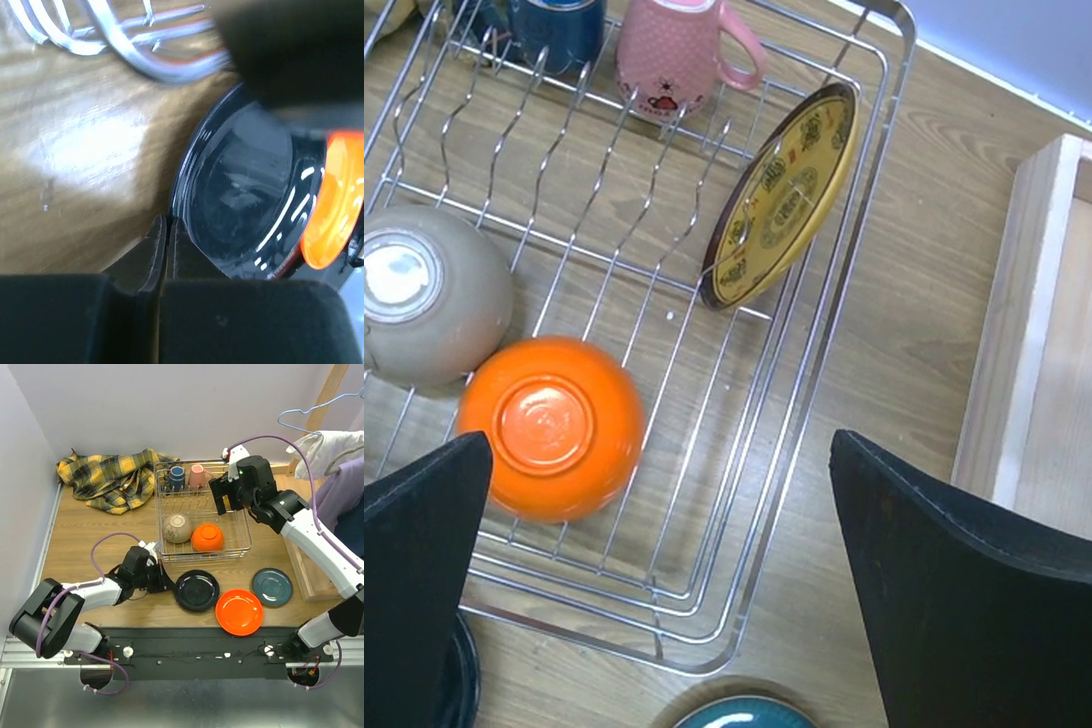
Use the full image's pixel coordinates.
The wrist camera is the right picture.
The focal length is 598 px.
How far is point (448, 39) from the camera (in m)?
0.418
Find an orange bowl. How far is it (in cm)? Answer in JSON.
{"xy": [551, 426], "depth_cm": 32.6}
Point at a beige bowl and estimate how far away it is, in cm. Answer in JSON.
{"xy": [419, 296], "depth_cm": 32.0}
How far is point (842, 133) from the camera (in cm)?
30.0
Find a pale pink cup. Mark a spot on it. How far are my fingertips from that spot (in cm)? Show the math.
Where the fingertips would meet: pixel (657, 446), depth ≈ 14.9 cm
Pale pink cup: pixel (670, 55), depth ≈ 35.7 cm
Forward = object depth - fingertip depth = 35.7 - 14.9 = 20.8 cm
Right of the fingertips ≈ -0.1 cm
Down from the fingertips ≈ -20.8 cm
Distance = √(forward² + right² + down²) = √(20.8² + (-0.1)² + (-20.8)²) = 29.4 cm
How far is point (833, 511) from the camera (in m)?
0.423
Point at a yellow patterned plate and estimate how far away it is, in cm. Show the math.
Position in the image: (780, 194)
Opposite edges: (715, 307), (851, 87)
Size in pixels = √((851 - 715)² + (307 - 87)²) = 259 px
True size ≈ 14.0 cm
Depth = focal length · true size / size in pixels = 598 · 14.0 / 259 = 32.3 cm
